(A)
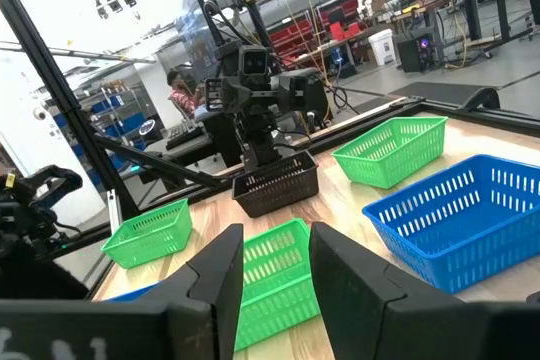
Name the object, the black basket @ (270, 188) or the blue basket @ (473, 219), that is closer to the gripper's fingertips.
the blue basket
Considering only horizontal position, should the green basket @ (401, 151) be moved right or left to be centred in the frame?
left
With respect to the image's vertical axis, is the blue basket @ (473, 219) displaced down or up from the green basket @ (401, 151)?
down
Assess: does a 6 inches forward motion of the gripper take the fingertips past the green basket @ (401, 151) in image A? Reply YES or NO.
NO
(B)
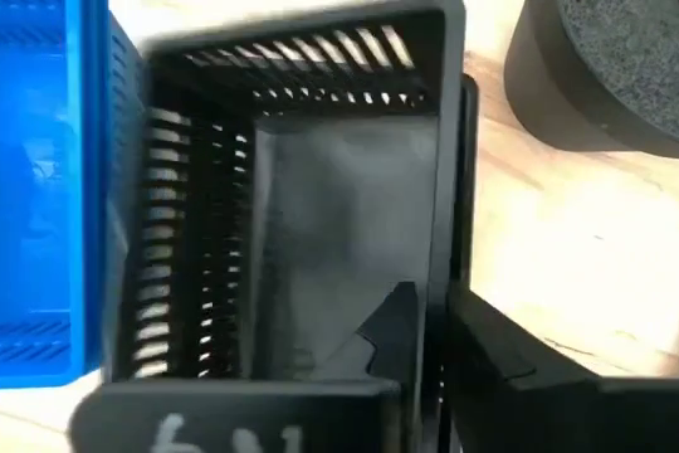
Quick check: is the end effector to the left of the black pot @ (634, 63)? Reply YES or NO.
YES
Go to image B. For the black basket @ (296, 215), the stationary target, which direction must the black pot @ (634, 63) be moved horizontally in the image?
left
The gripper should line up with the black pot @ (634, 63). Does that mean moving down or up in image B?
up
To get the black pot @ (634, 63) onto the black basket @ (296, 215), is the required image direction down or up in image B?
down
